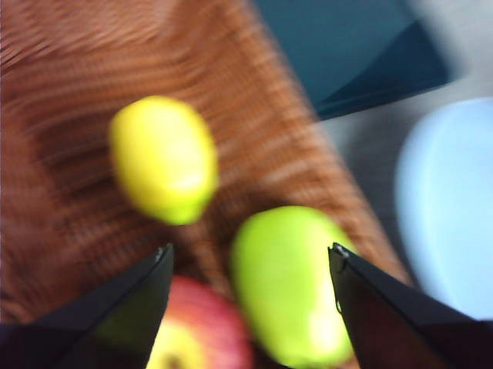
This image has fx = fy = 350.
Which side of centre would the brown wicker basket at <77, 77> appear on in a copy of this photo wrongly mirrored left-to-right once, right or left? right
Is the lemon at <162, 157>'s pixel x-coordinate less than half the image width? yes
